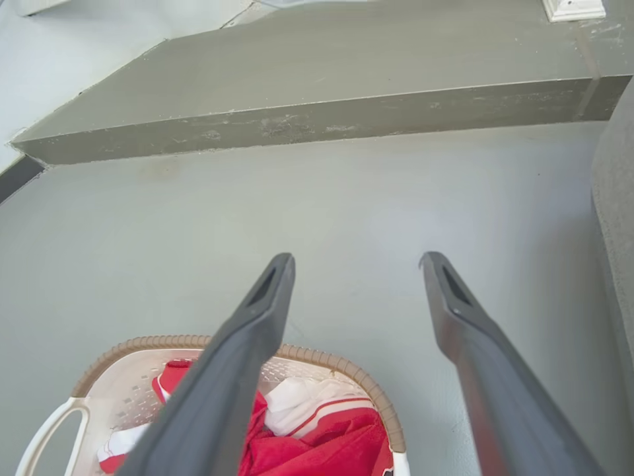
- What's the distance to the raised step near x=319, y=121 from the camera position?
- 0.498 m.
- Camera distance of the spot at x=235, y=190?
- 0.539 m.
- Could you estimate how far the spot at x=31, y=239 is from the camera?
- 0.645 m.
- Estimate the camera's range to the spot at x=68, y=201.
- 0.665 m.
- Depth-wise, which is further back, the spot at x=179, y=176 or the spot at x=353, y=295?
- The spot at x=179, y=176.
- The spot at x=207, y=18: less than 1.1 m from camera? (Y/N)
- Y.
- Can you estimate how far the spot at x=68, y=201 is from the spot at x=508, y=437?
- 0.810 m.
